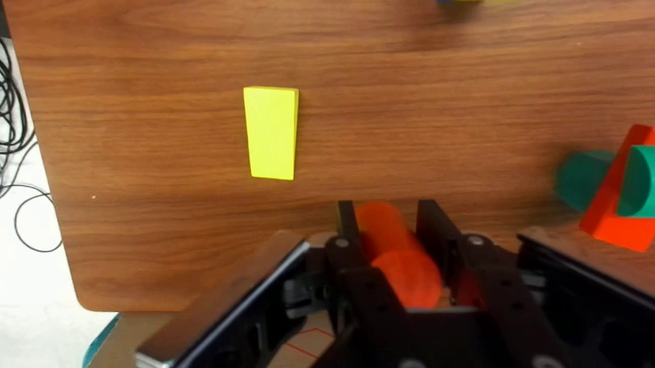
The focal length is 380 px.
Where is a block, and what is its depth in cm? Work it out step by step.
Position in the image: (269, 101)
Edges: (247, 131), (296, 134)
Size in pixels = √((296 − 247)² + (134 − 131)²) = 49 px
Actual size ≈ 3.0 cm
Distance = focal length × actual size ÷ size in pixels = 380 × 3.0 ÷ 49 = 23.3 cm
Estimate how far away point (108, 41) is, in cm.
24.3
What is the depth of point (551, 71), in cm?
23.0
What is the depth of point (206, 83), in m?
0.25
